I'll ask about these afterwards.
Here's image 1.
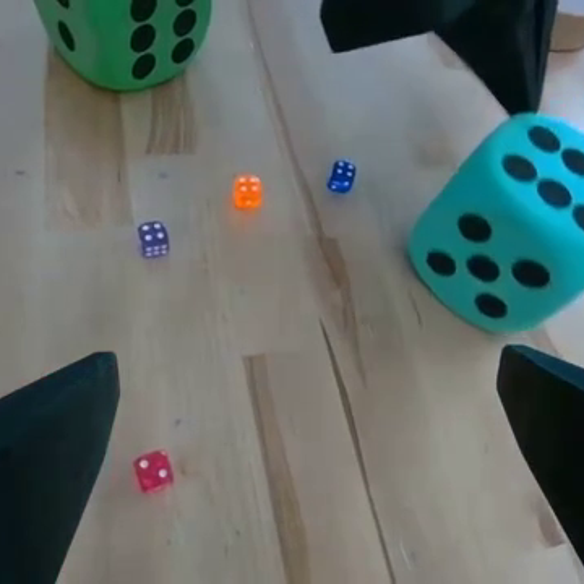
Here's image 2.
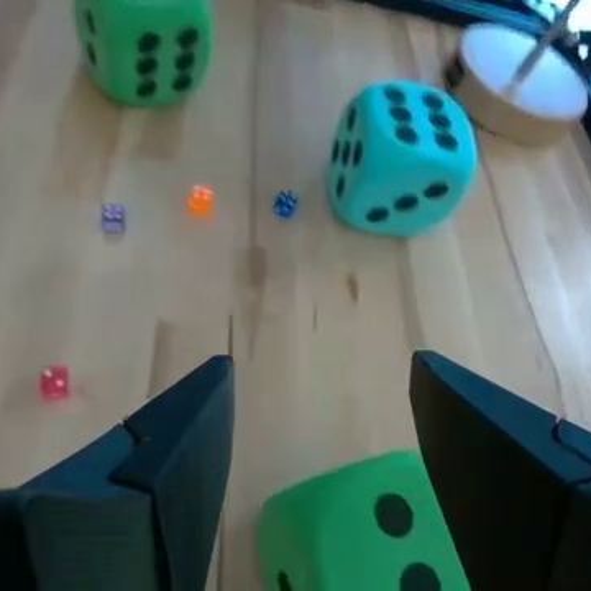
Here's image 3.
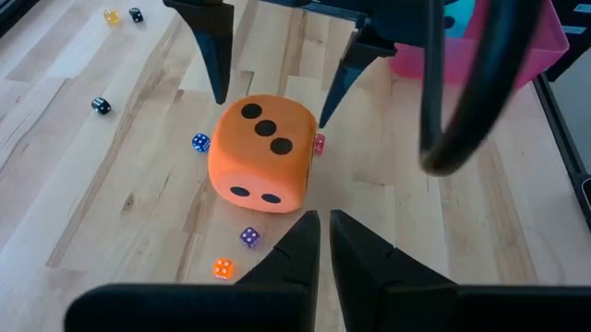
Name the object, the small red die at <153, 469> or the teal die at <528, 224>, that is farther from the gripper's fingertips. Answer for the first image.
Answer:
teal die
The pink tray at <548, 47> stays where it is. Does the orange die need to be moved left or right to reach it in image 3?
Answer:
right
